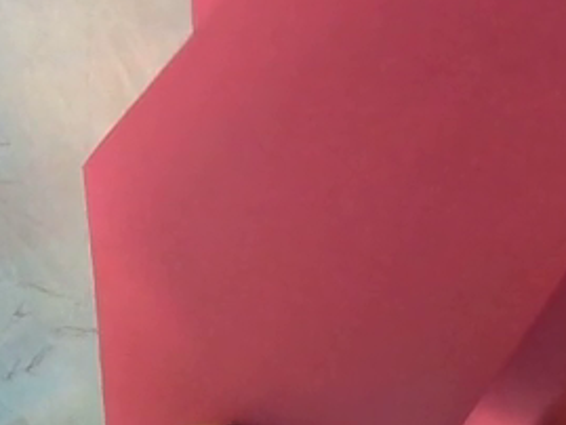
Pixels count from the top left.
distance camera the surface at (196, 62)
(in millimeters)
That's 91 millimeters.

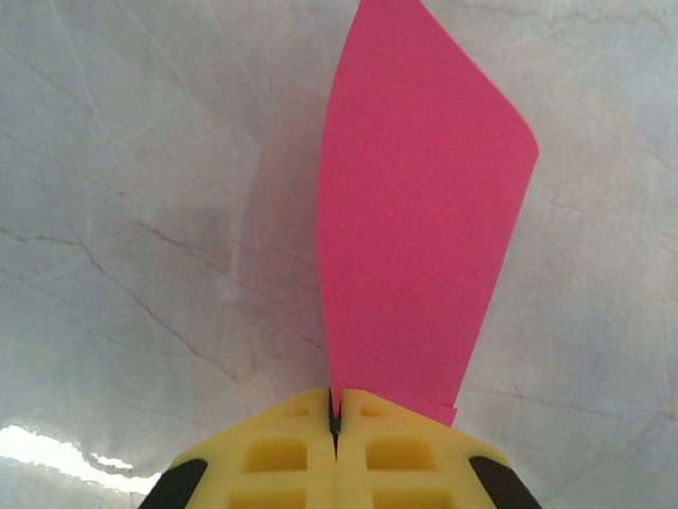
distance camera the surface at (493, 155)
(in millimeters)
That's 152 millimeters.

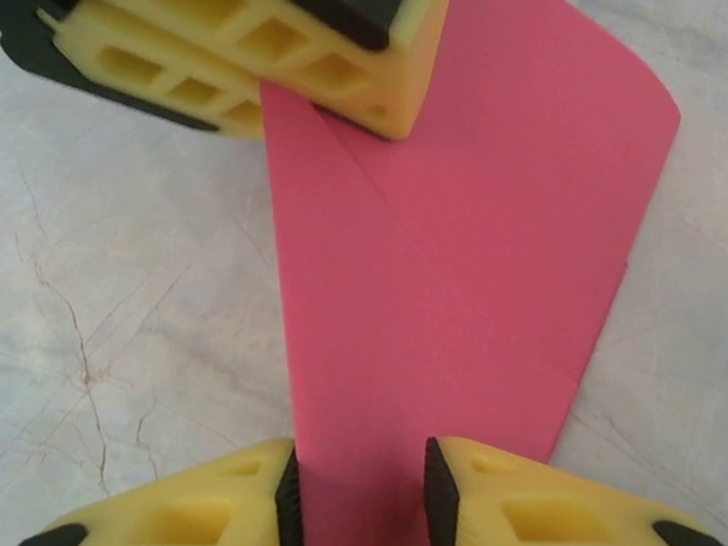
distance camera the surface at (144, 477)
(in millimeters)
That's 119 millimeters.

